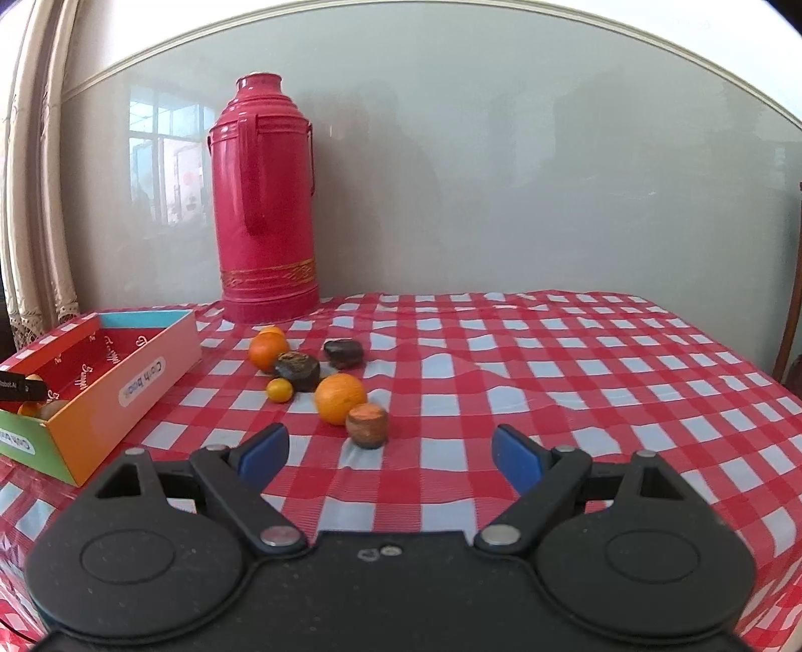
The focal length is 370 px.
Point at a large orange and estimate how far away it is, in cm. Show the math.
Position in the image: (338, 392)
Opposite edges: (319, 415), (357, 379)
Apparent size = √((357 − 319)² + (415 − 379)²) = 52 px
Real size ≈ 3.8 cm
Depth = focal length × real size / apparent size = 370 × 3.8 / 52 = 27.0 cm
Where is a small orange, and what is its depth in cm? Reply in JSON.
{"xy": [265, 347], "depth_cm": 34.4}
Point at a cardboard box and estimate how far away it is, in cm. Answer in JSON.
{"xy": [95, 358], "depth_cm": 36.6}
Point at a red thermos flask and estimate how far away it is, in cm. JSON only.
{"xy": [260, 141], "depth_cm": 39.8}
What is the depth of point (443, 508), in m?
0.192
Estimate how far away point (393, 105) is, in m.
0.511
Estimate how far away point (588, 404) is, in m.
0.277
